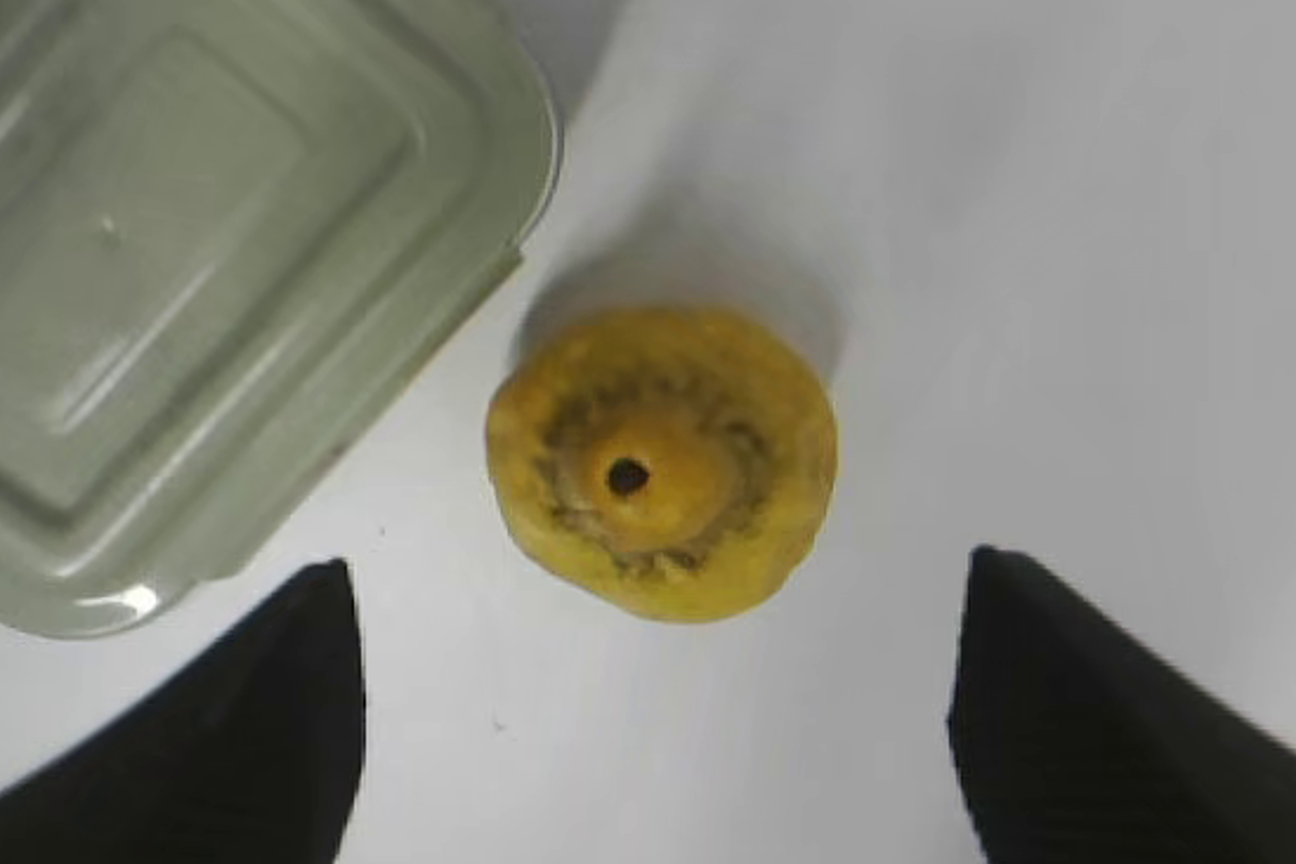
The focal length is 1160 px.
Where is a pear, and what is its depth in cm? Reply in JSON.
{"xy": [662, 463], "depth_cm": 19.1}
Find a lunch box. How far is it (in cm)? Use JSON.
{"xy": [175, 230], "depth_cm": 20.0}
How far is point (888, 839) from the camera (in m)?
0.31
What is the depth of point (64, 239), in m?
0.20
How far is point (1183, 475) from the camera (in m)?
0.30
